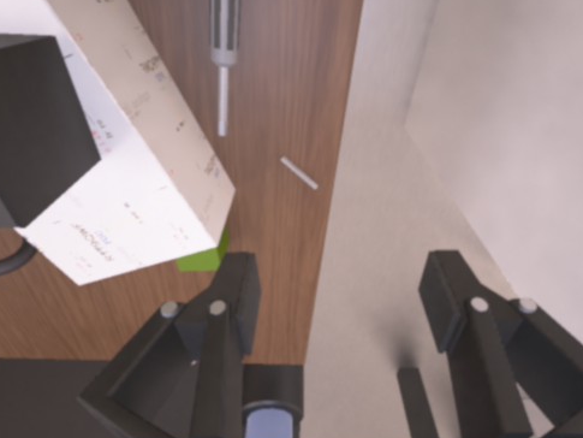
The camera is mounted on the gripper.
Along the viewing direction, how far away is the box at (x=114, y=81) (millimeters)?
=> 146 millimeters
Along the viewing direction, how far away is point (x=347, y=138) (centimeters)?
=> 112.2 centimeters
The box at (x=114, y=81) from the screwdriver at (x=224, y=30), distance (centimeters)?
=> 6.1 centimeters
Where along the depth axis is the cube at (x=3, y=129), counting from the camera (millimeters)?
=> 108 millimeters
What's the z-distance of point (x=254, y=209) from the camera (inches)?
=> 10.1 inches
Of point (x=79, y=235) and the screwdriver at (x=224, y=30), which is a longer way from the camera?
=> Point (x=79, y=235)
